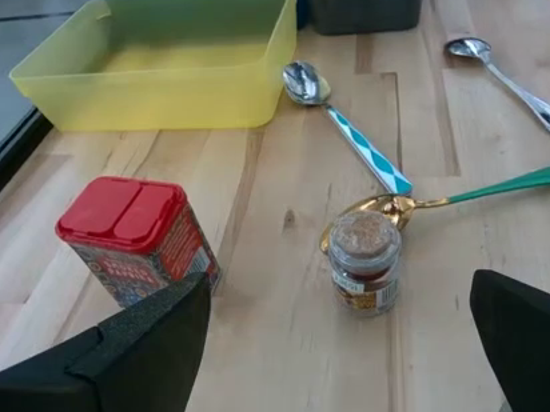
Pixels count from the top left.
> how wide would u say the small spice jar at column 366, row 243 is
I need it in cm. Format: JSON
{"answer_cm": 3.7}
